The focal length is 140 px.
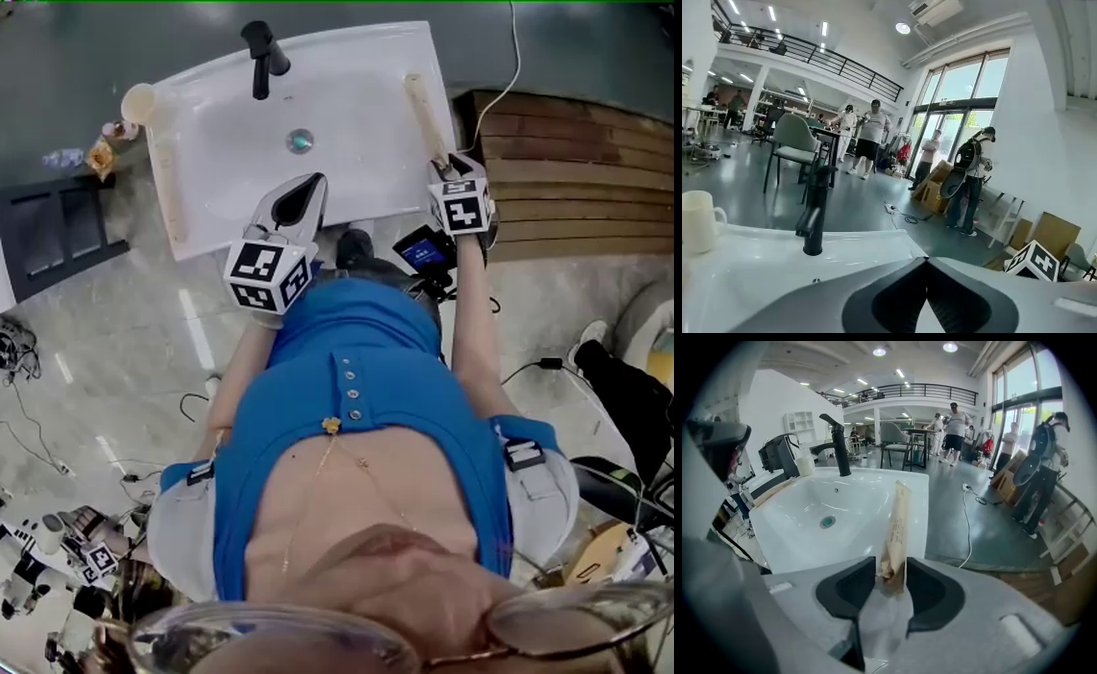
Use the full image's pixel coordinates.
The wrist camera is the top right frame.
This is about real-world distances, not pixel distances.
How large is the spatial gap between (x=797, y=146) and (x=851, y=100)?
5758 mm

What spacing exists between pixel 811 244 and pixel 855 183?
2.44m

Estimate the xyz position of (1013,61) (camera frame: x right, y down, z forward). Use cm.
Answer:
(250.7, -246.1, 210.4)

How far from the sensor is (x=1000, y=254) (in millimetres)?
1265

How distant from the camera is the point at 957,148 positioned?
3.35 meters

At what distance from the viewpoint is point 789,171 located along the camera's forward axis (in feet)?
7.00

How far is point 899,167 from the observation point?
472.1 centimetres

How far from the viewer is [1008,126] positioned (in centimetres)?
205.1

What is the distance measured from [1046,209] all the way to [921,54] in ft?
20.32

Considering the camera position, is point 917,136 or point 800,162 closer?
point 800,162

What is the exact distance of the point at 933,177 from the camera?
253.8cm

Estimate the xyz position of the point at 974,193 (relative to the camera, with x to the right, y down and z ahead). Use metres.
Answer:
(1.099, 0.332, 1.648)

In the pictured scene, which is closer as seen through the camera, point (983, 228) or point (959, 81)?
point (983, 228)

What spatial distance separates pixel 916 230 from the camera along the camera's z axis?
150.5 centimetres

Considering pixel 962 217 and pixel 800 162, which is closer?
pixel 800 162

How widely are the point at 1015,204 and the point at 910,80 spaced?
623.4 centimetres

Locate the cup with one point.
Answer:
(698,220)

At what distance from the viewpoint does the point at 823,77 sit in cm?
498.8
